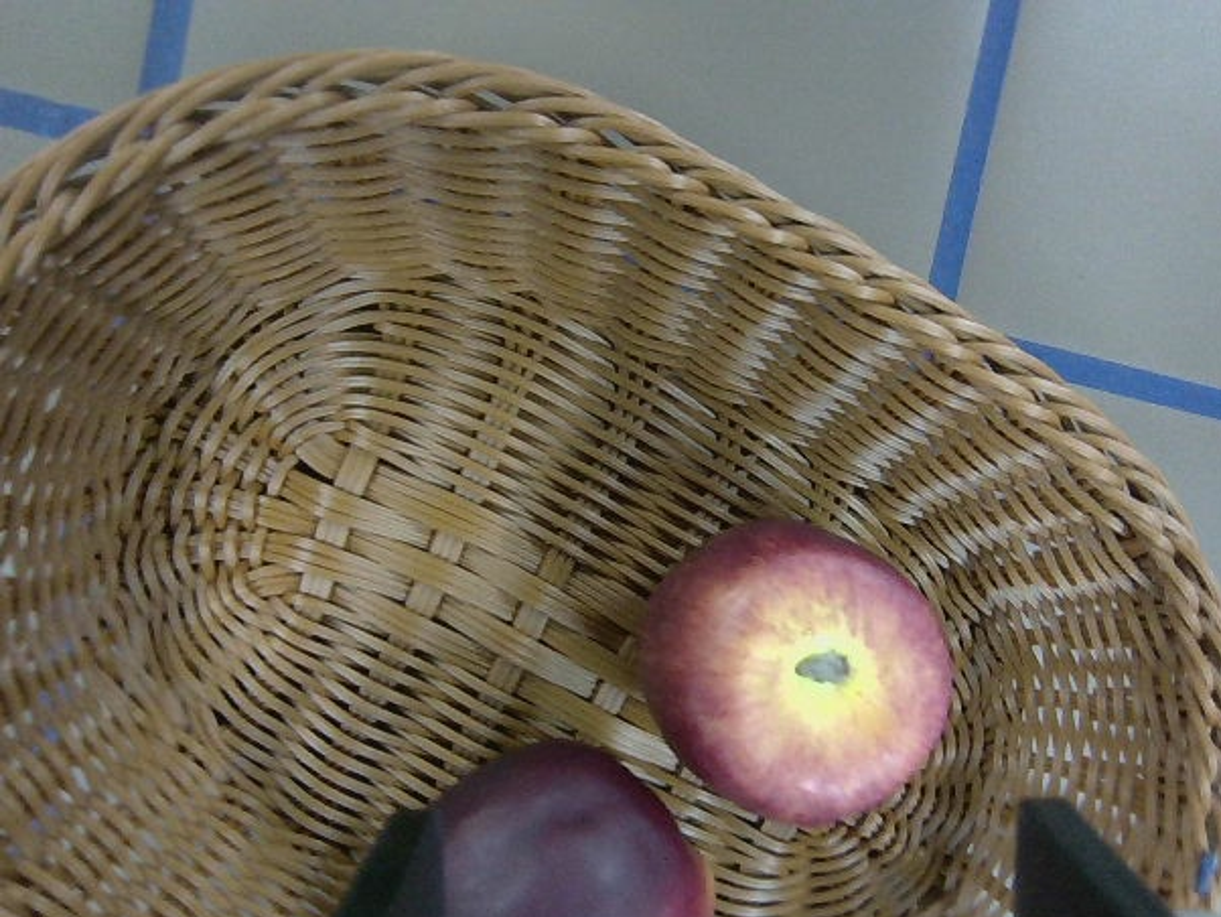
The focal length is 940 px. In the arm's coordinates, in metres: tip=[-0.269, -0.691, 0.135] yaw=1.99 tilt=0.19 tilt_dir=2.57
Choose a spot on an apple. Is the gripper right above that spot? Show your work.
Apple: at (796, 658)
Where the gripper would land: (655, 717)
Error right in the image ≈ 0.031 m
Error up in the image ≈ 0.017 m
Image right, in the arm's axes = (cos(yaw), sin(yaw)) = (cos(1.99), sin(1.99)) = (-0.407, 0.913)
Image up, in the arm's axes = (-sin(yaw), cos(yaw)) = (-0.913, -0.407)
Move = error right × image right + error up × image up = 0.031 × (-0.407, 0.913) + 0.017 × (-0.913, -0.407) = (-0.028, 0.021) m
Goal = tip + move = (-0.269, -0.691) + (-0.028, 0.021) = (-0.297, -0.670) m
Length of the move = √((-0.028)² + 0.021²) = 0.035 m
Lined up (within 0.02 m)? 0.035 ≥ 0.02, so no
